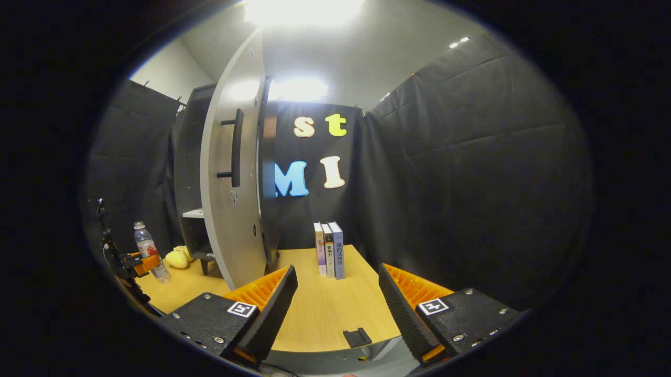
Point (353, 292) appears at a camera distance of 20 in.
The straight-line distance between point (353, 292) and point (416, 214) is 22 in.
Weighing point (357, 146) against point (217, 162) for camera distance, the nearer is point (217, 162).
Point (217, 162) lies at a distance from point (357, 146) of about 50 in.
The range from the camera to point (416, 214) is 33 in.
